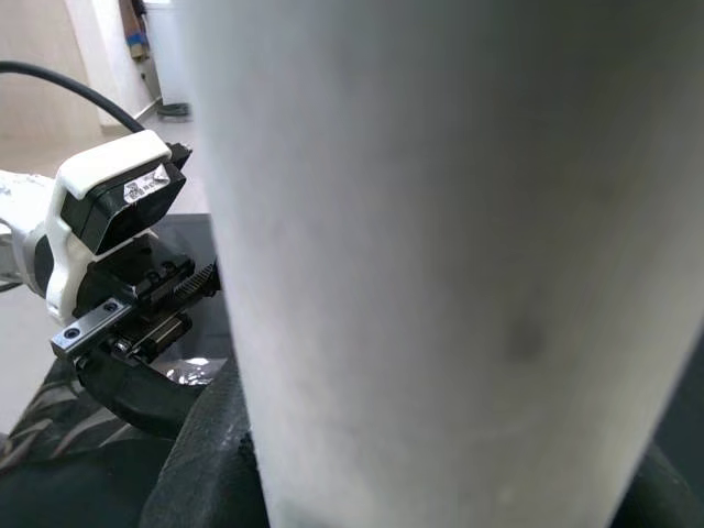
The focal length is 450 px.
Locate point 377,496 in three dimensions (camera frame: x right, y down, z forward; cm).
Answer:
(0.4, 3.2, 6.1)

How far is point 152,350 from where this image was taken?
201mm

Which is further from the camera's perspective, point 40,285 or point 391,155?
point 40,285

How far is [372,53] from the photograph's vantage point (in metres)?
0.040

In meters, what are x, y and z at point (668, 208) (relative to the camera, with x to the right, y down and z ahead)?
(0.033, -0.006, 0.044)

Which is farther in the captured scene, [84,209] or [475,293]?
[84,209]

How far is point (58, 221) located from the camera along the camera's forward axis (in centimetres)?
17.4

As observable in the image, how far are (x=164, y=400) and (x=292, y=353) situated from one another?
0.460 ft

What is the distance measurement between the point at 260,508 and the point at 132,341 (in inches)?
5.69

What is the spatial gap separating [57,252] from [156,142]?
2.38 inches

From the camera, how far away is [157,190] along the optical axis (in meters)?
0.175

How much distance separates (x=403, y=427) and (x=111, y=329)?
0.541 feet

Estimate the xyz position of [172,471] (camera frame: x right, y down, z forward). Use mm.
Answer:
(-25, 30, 64)

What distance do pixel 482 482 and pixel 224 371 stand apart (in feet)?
0.143

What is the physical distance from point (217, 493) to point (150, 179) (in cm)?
14.1

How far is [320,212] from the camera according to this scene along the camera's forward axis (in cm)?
4.7

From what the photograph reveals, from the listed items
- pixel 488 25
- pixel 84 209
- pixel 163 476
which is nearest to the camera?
pixel 488 25

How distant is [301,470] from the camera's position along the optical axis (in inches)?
2.48

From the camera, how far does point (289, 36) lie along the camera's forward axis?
0.041m

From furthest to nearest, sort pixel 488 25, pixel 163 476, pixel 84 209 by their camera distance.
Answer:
pixel 84 209
pixel 163 476
pixel 488 25

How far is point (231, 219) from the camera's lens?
54 mm

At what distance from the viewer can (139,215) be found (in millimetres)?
177

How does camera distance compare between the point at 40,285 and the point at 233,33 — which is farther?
the point at 40,285
